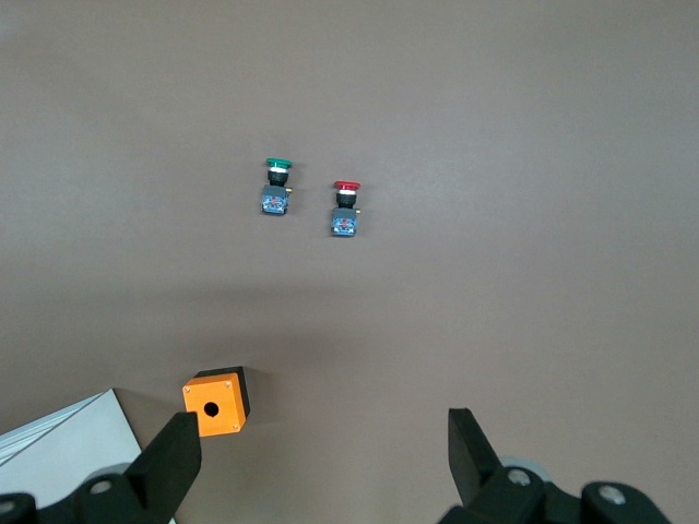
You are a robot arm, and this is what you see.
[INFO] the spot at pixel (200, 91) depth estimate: 24.5 in.
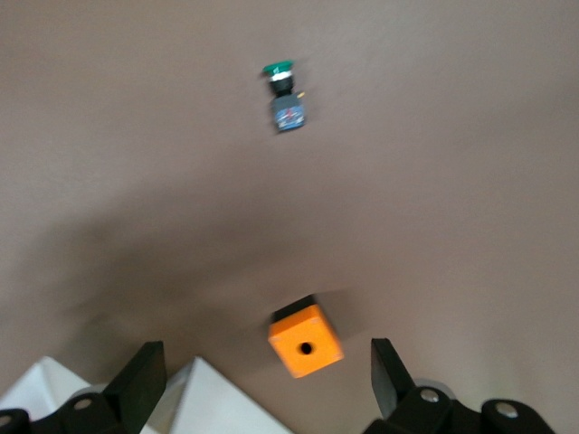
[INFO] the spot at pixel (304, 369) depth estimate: 19.5 in.
